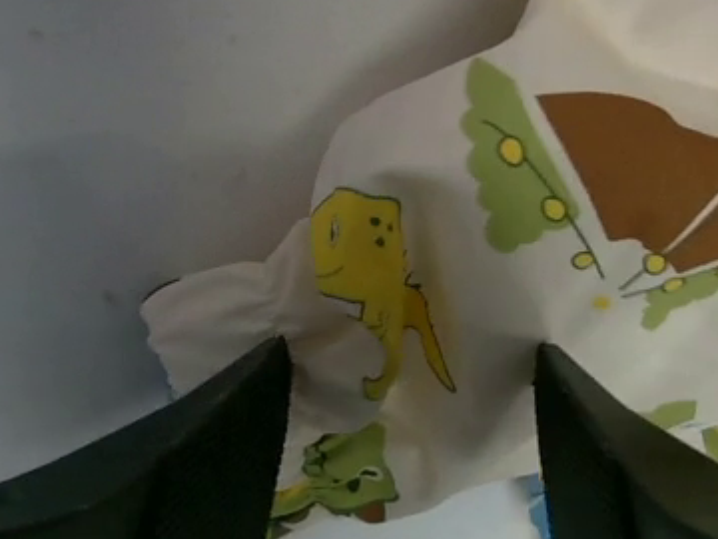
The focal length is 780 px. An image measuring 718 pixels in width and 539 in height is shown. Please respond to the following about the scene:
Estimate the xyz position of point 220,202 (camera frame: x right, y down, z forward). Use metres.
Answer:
(-0.028, -0.014, 0.162)

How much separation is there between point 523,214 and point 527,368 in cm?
3.1

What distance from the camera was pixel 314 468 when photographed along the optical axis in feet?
0.521

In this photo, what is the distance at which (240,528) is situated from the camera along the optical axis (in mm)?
111

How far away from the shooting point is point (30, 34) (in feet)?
0.436

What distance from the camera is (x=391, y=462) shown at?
158 mm

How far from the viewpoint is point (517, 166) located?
0.126 meters

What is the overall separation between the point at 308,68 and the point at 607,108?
0.064m

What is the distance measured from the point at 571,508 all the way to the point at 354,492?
7.6 centimetres

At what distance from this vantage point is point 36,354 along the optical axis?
6.07 inches

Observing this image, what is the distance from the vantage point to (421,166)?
0.419 ft

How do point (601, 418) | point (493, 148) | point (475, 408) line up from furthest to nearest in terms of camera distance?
point (475, 408) → point (493, 148) → point (601, 418)

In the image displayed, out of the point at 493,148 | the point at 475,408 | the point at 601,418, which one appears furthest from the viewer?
the point at 475,408

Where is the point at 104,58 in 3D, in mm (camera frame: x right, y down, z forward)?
(-44, -37, 140)

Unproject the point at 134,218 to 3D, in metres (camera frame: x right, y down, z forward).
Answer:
(-0.042, -0.010, 0.154)

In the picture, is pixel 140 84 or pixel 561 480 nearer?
pixel 561 480

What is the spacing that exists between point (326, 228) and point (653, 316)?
6.3 centimetres

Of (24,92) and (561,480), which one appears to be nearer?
(561,480)

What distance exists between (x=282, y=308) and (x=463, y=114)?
0.049 metres

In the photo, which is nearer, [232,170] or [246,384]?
[246,384]

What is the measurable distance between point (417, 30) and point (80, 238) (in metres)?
0.081

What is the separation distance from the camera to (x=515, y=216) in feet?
0.423

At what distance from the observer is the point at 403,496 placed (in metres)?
0.162
